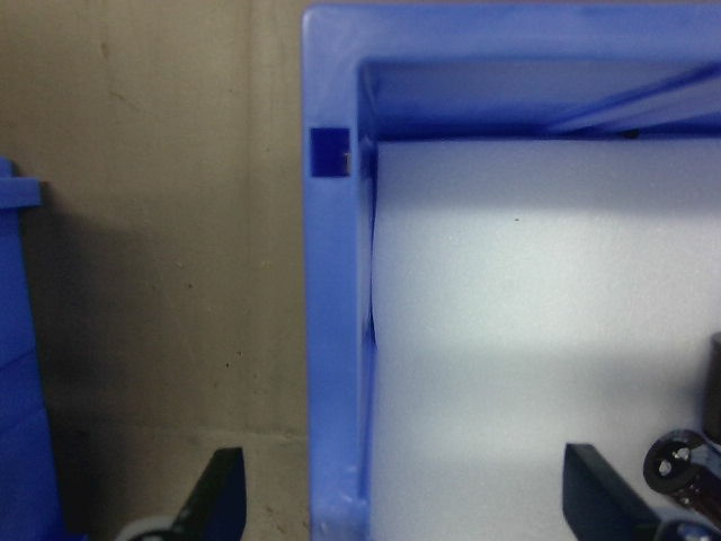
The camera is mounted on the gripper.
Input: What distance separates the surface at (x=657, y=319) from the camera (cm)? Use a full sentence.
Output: Measured from the camera, the surface at (x=657, y=319) is 22.9 centimeters away.
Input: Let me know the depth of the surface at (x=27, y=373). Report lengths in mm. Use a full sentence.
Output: The z-distance from the camera to the surface at (x=27, y=373) is 249 millimeters.
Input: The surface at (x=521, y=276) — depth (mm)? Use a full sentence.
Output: The distance from the camera to the surface at (x=521, y=276) is 228 millimeters.
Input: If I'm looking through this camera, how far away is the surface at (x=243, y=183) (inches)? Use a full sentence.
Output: From the lens, the surface at (x=243, y=183) is about 9.5 inches away.
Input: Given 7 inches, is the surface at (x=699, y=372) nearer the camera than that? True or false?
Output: false
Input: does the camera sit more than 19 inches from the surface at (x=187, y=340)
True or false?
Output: false
